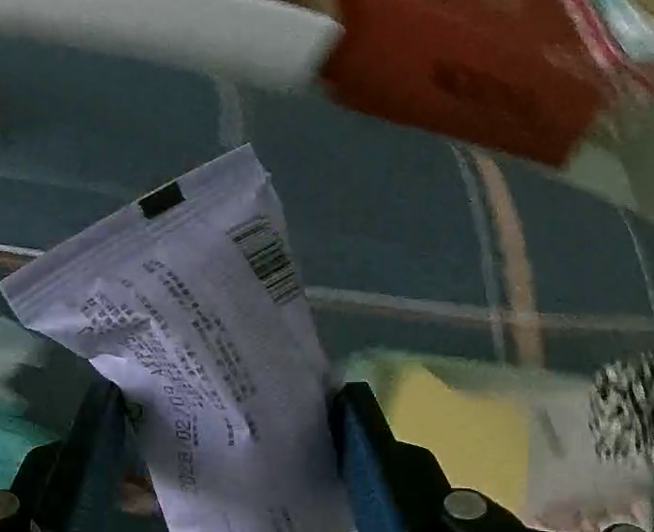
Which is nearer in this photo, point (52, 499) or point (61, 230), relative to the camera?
point (52, 499)

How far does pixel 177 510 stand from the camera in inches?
4.05

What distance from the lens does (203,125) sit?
1.215 feet

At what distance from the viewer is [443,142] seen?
1.586 feet

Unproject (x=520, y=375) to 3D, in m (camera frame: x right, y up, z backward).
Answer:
(0.144, -0.079, -0.400)

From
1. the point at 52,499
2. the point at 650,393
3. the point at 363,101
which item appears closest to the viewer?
the point at 52,499

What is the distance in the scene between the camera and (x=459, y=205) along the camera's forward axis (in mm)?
453

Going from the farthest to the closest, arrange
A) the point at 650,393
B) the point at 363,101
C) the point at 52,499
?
1. the point at 363,101
2. the point at 650,393
3. the point at 52,499

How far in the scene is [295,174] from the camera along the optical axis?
38.7cm

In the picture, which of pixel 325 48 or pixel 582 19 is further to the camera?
pixel 582 19

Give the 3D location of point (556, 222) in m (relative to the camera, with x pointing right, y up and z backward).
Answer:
(0.217, 0.039, -0.509)

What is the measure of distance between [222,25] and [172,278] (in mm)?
362

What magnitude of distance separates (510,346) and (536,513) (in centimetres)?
12.5

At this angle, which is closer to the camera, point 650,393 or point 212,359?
point 212,359

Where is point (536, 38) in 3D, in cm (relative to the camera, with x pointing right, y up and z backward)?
(24.3, 24.7, -57.9)

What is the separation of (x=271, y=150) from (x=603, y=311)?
1.091 ft

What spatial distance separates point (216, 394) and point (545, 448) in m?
0.353

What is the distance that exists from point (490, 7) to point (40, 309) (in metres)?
0.595

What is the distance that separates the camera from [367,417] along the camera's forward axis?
0.339ft

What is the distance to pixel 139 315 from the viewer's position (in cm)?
9.5

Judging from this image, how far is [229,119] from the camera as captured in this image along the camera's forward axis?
383mm

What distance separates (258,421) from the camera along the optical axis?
4.21 inches

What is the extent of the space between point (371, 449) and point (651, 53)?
0.734 meters
